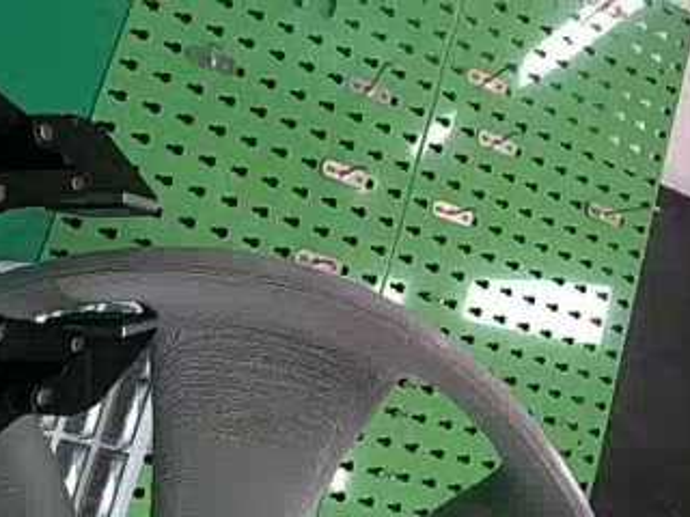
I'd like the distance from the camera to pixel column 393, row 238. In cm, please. 76.1 centimetres
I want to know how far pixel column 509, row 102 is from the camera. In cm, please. 82.4 centimetres
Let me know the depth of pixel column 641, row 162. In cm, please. 88.8 centimetres
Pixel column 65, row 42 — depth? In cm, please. 53.4 centimetres
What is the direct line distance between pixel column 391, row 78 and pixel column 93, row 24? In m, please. 0.437 metres
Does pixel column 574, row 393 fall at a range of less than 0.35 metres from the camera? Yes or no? no
